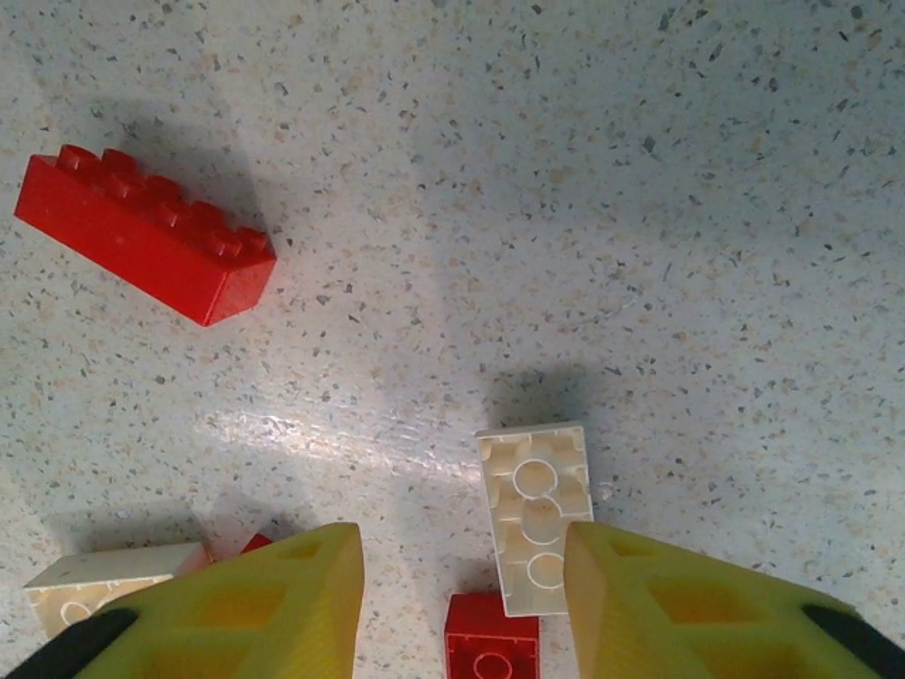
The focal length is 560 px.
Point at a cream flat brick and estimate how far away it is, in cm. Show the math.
Location: (538, 517)
Opposite edges: (492, 527), (592, 515)
Size in pixels = √((592 - 492)² + (527 - 515)²) = 101 px
Physical size ≈ 3.1 cm
Distance = focal length × physical size / size in pixels = 560 × 3.1 / 101 = 17.2 cm
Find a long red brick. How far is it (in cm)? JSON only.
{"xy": [146, 234], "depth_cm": 15.2}
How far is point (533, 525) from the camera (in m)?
0.169
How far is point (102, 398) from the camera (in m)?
0.205
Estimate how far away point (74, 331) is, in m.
0.199
